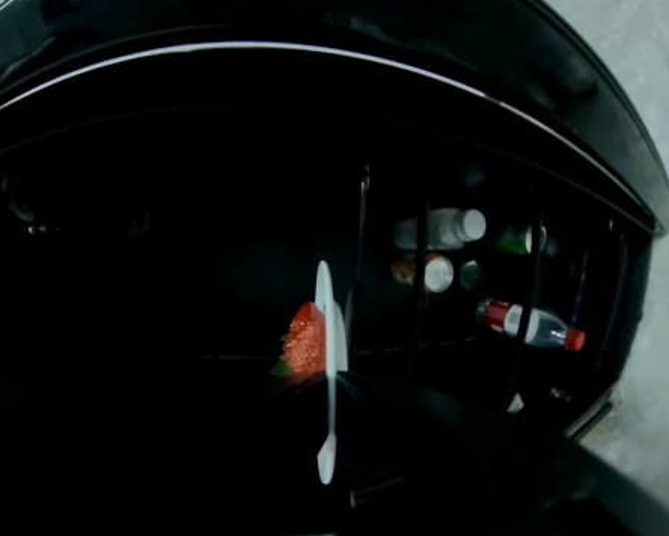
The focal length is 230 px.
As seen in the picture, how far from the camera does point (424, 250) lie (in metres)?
0.198

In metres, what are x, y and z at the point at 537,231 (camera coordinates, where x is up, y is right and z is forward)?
(0.037, 0.218, 0.196)

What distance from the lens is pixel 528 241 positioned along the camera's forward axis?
0.332m

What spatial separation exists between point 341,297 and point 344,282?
2.8cm

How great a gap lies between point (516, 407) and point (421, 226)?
318 millimetres

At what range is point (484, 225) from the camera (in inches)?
10.24

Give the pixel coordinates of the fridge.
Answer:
[152, 170]

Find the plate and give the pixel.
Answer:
(332, 336)

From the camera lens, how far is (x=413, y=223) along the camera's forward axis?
365 millimetres

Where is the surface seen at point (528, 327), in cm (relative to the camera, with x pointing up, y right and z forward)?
(-7.2, 22.5, 21.7)

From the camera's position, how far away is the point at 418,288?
207 mm

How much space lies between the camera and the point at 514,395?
272mm

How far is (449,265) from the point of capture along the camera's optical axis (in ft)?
1.116

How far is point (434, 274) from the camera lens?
341 mm
